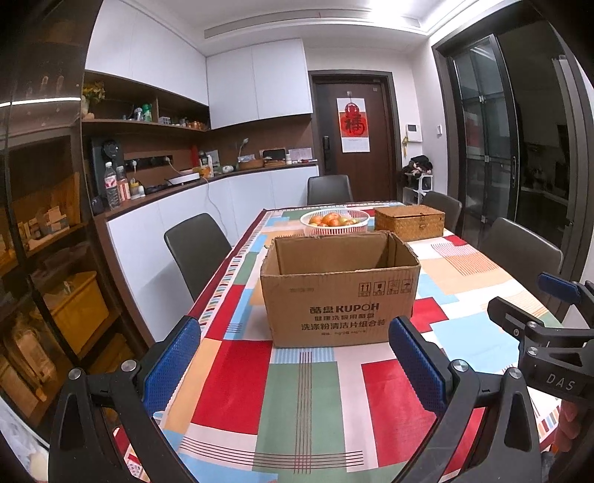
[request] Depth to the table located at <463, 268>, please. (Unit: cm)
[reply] 52.7 cm
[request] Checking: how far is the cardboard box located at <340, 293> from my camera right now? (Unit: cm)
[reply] 31.5 cm
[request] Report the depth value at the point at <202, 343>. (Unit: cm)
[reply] 39.4 cm
